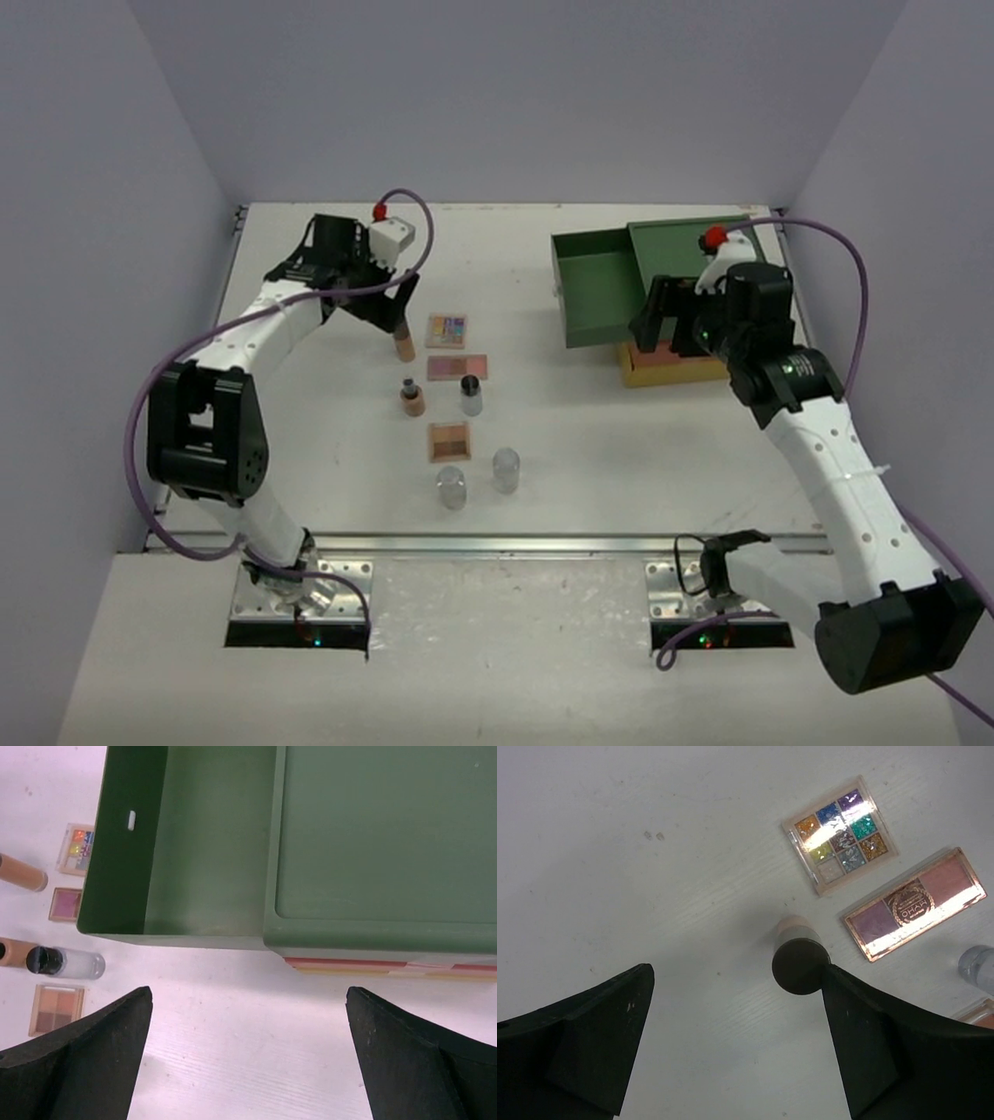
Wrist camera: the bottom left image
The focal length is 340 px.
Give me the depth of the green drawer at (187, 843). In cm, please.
27.5 cm
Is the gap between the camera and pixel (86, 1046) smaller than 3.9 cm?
no
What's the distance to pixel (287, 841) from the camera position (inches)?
7.1 in
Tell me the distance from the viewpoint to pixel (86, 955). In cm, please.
41.3 cm
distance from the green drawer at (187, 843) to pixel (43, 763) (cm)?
40.9 cm
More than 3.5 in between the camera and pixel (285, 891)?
yes
